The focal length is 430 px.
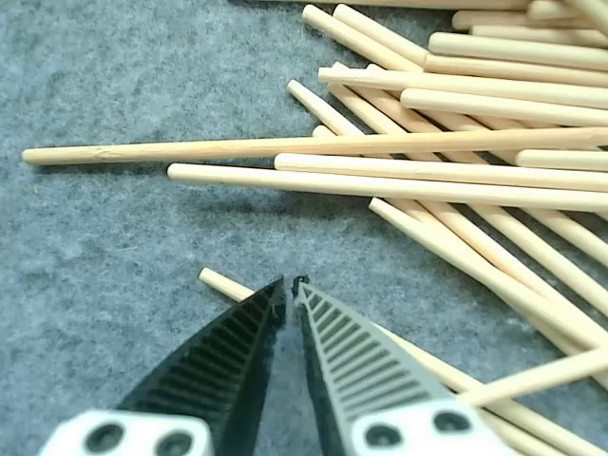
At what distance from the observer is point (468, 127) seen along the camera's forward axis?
0.130 m

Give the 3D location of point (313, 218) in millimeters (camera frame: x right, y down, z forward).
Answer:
(4, -3, 136)

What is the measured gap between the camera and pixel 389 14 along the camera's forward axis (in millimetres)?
140

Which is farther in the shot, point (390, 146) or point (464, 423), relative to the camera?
point (390, 146)

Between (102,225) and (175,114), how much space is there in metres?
0.044

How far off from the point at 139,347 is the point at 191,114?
78 millimetres

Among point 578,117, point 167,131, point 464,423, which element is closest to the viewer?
point 464,423

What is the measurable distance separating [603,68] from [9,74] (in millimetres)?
191

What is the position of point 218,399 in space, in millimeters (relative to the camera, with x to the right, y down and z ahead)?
(-16, 32, 81)

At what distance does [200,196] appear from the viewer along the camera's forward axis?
0.460 feet

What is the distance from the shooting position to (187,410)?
78 mm

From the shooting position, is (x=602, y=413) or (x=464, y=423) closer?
(x=464, y=423)

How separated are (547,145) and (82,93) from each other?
0.148 metres

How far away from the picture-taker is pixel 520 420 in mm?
121

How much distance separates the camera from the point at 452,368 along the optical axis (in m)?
0.125

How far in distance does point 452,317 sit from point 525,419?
1.30 inches

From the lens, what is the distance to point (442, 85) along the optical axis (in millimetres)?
126

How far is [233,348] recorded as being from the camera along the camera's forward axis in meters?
0.097

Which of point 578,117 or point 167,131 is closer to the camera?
point 578,117

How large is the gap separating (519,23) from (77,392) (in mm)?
180

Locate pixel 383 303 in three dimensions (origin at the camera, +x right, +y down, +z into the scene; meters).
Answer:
(0.025, 0.023, 0.133)

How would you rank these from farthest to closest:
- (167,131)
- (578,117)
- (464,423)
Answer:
(167,131) → (578,117) → (464,423)

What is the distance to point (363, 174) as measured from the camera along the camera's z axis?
0.126 m
